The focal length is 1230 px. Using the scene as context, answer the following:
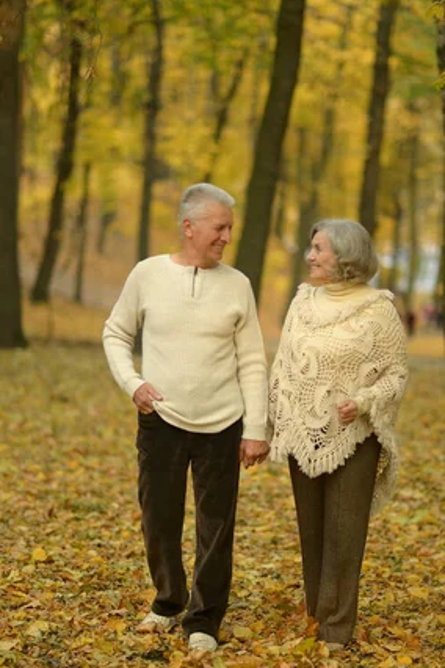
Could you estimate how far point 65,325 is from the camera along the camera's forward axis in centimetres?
3331

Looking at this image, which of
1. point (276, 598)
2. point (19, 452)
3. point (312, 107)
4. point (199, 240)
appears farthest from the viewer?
point (312, 107)

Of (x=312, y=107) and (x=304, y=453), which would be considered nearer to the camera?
(x=304, y=453)

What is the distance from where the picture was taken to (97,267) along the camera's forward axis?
1964 inches

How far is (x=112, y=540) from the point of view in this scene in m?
8.73

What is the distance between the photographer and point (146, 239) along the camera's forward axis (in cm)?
2459

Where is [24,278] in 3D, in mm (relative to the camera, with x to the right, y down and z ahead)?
(-7284, -2042, 45433)

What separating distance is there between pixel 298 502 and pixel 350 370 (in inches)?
30.2

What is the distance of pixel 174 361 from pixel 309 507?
1014 mm

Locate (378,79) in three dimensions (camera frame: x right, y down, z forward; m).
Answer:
(2.40, -3.92, 19.00)

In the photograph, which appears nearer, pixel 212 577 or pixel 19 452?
pixel 212 577

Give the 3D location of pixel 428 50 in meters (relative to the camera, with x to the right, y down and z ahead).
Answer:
(3.96, -5.43, 23.71)

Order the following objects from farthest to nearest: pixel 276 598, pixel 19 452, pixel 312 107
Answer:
pixel 312 107, pixel 19 452, pixel 276 598

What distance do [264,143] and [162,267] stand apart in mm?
8499

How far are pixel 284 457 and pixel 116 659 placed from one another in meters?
1.28

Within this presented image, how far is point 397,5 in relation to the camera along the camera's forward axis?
19267 mm

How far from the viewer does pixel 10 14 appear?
13498 mm

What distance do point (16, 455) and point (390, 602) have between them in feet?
18.5

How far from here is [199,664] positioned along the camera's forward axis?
19.2 ft

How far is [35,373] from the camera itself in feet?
60.6

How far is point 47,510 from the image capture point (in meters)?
9.62

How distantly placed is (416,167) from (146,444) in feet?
109
